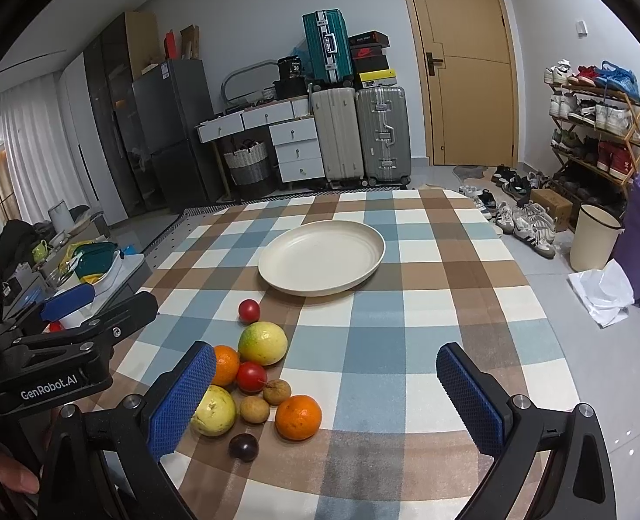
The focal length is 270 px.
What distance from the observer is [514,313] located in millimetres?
266

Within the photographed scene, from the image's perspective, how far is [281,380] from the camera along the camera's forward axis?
240 mm

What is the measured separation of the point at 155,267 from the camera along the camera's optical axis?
1540 mm

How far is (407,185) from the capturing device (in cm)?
184.9

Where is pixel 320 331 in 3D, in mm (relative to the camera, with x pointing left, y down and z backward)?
(0, 84, -311)

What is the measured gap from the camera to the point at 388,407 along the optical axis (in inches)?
8.48

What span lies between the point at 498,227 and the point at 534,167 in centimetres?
130.3

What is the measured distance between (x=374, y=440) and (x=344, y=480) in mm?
45

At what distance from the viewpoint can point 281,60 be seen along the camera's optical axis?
1.550 metres

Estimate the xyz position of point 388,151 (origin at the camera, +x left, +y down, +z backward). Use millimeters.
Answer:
(-477, -765, -1741)

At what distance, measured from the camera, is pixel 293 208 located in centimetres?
64.7

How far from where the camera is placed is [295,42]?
1.713m

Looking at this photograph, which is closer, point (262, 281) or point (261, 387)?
point (261, 387)

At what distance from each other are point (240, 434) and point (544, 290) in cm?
117.4

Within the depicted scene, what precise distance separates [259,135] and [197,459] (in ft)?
7.895

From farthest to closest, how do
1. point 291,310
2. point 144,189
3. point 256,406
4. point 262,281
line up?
point 144,189
point 262,281
point 291,310
point 256,406

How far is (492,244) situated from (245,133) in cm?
234.1

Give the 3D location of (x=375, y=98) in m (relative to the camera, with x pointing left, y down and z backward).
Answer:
(-0.364, -1.093, -1.543)

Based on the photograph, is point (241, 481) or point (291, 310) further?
point (291, 310)

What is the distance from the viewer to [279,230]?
1.829ft

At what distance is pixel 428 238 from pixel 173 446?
17.95 inches

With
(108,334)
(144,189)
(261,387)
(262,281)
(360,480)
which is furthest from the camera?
(144,189)
